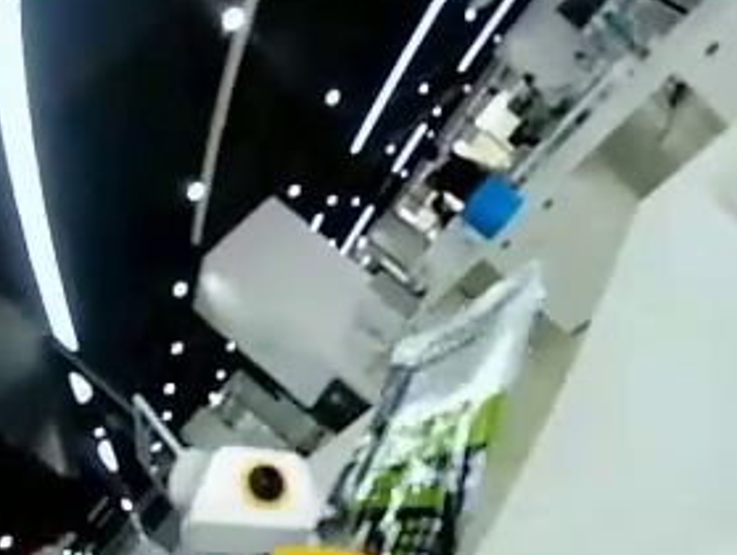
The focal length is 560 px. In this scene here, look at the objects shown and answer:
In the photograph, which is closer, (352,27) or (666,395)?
(666,395)

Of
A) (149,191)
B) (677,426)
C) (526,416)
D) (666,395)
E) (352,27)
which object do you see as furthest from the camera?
(352,27)

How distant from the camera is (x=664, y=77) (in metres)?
2.074

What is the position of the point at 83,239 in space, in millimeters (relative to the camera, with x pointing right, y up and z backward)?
(-1888, 320, -3356)

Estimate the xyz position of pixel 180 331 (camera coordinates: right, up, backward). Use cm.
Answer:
(-183.7, -49.2, -520.2)

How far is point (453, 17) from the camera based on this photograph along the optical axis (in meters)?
5.087

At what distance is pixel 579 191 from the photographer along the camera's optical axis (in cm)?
257.0

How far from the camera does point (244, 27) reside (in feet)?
9.752

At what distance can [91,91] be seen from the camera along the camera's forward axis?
2561mm

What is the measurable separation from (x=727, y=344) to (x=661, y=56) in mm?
2861

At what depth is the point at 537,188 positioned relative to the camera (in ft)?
10.046

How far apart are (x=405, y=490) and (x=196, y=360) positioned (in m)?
5.388

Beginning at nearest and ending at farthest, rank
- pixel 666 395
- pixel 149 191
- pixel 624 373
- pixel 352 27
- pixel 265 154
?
pixel 666 395 → pixel 624 373 → pixel 149 191 → pixel 352 27 → pixel 265 154

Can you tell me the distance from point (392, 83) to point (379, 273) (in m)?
1.843

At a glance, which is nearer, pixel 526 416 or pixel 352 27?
pixel 526 416

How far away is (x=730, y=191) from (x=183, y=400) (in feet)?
18.429

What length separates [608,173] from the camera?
2663 mm

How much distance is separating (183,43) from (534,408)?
283.5 cm

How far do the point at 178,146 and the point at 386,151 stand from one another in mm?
2223

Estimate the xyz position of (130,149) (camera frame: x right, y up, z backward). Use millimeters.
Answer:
(-1459, 847, -3180)

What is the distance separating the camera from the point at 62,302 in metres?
2.963

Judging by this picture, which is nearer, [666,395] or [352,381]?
[666,395]

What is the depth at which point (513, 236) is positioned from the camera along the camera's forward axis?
2877mm
